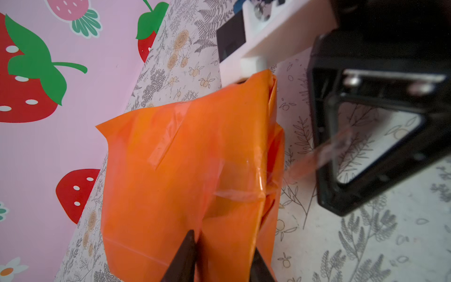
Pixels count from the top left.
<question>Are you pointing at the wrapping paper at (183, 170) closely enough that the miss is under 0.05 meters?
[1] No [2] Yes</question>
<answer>[2] Yes</answer>
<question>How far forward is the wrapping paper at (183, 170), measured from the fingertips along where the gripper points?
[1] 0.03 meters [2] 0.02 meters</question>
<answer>[1] 0.03 meters</answer>
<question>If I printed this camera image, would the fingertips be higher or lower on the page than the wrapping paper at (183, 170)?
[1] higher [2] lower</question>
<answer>[2] lower</answer>
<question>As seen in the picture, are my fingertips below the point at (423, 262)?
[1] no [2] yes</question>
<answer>[1] no</answer>
